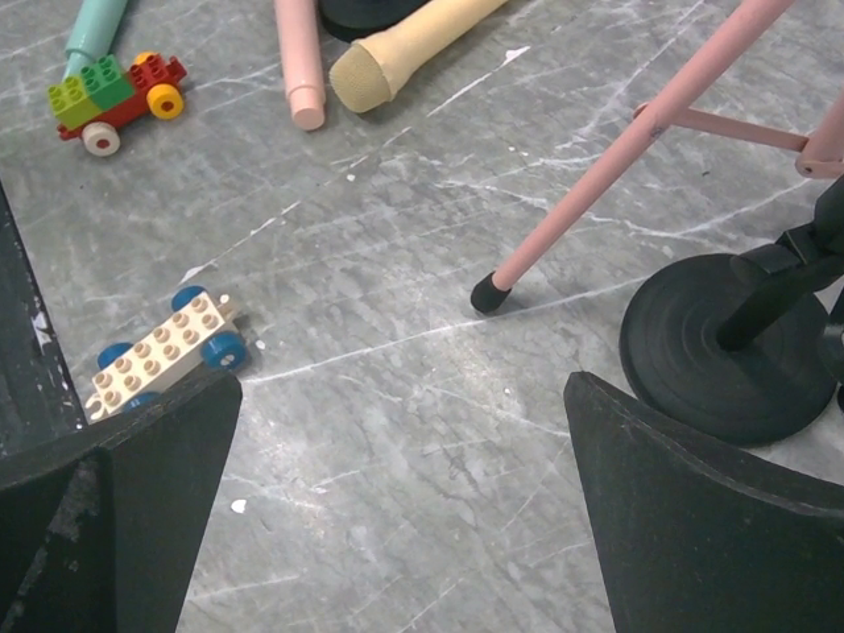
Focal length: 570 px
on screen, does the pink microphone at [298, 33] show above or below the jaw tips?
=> above
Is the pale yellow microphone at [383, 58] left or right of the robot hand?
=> left
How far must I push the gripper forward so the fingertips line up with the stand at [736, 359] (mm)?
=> 102
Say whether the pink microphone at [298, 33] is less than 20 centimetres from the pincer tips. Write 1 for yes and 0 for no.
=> 0
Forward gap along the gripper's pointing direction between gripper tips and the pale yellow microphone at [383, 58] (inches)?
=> 13.0
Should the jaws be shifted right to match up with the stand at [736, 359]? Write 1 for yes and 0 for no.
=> 1
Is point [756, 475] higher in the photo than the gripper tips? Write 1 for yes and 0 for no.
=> 0
